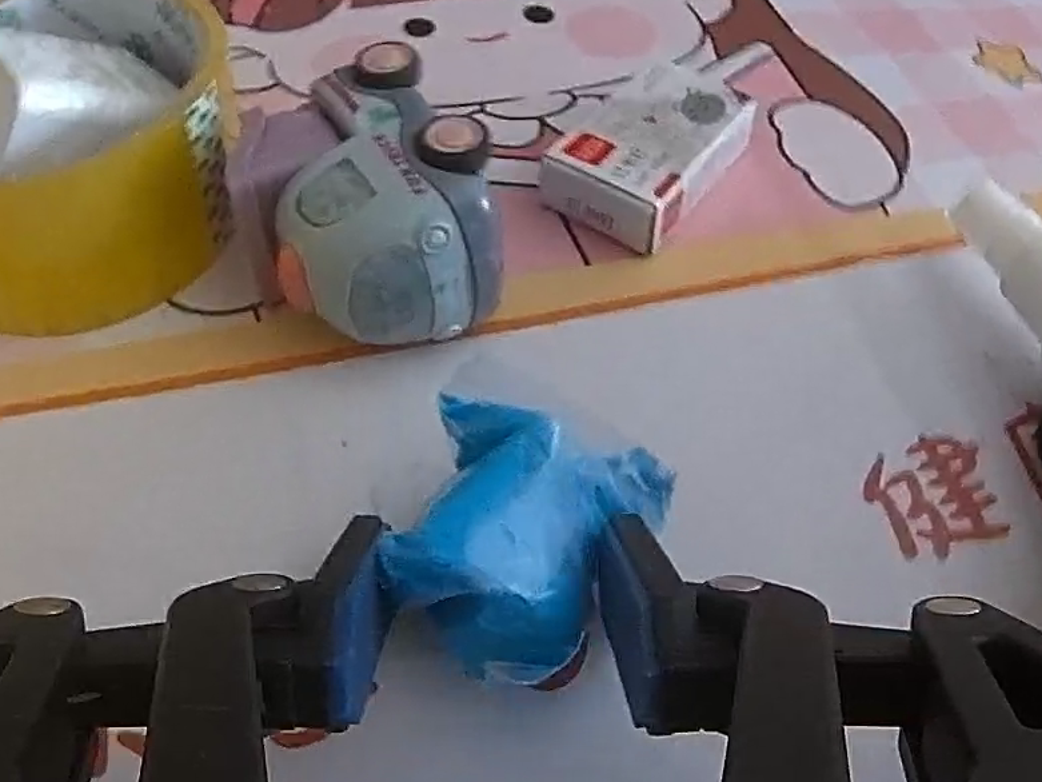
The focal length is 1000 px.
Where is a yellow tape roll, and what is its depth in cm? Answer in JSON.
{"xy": [52, 179], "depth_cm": 17.5}
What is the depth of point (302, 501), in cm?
17.5
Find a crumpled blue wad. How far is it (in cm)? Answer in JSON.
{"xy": [507, 526], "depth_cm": 13.2}
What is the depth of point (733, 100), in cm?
23.9
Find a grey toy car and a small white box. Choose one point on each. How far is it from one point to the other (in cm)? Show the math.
Grey toy car: pixel (388, 234), depth ~ 17.5 cm
Small white box: pixel (649, 168), depth ~ 21.9 cm
Difference across the image ~ 5.6 cm
Depth difference = 21.9 - 17.5 = 4.4 cm
Distance = sqrt(difference across the image**2 + depth difference**2) = sqrt(5.6**2 + 4.4**2) = 7.1 cm
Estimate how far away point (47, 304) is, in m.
0.192
